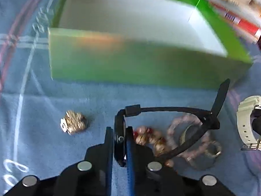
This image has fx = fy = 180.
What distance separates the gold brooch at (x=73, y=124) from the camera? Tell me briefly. 164 mm from the camera.
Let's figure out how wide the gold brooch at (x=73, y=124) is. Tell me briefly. About 27 mm, judging by the image.
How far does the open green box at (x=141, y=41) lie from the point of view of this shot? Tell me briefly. Looks like 163 mm.
